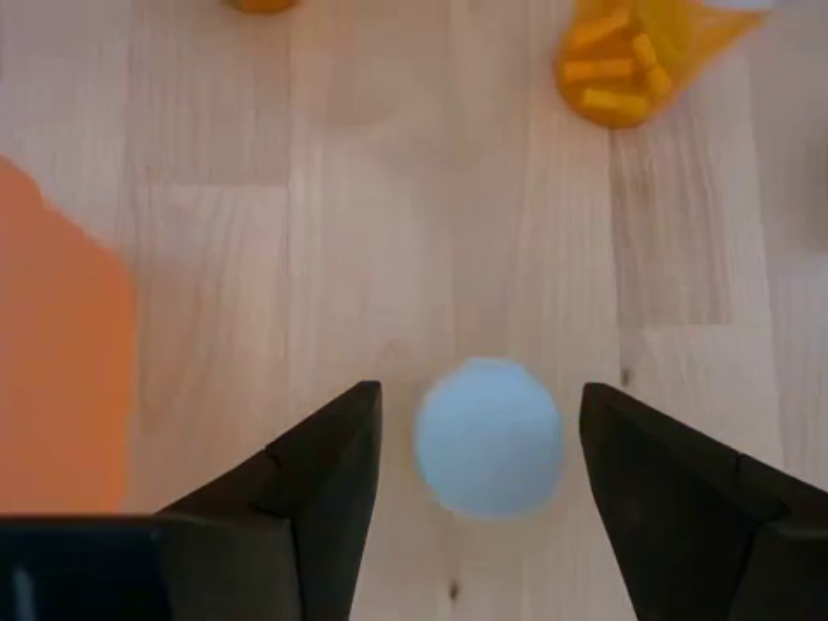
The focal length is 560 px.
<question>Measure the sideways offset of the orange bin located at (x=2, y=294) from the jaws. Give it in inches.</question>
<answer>Left by 5.1 inches</answer>
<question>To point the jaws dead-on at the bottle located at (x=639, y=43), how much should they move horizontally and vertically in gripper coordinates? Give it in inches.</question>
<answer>Right by 1.8 inches / up by 2.9 inches</answer>
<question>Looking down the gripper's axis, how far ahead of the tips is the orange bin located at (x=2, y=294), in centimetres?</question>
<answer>5.0 centimetres</answer>
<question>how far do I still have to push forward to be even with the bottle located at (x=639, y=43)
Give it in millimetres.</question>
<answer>68 millimetres</answer>
